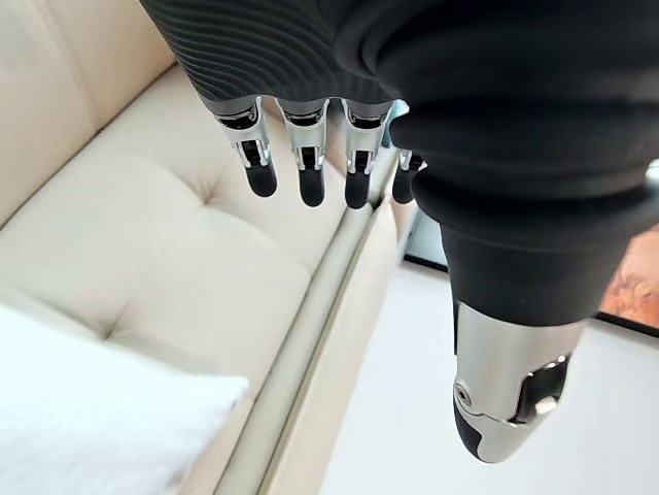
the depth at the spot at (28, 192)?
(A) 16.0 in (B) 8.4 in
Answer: (A) 16.0 in
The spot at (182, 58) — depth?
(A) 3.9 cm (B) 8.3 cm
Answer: (B) 8.3 cm
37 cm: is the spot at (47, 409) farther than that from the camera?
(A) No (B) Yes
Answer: (A) No
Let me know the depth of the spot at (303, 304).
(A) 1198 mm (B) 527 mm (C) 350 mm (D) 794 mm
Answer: (B) 527 mm
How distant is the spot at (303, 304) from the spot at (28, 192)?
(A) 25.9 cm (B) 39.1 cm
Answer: (B) 39.1 cm
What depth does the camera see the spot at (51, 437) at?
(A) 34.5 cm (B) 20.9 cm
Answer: (B) 20.9 cm
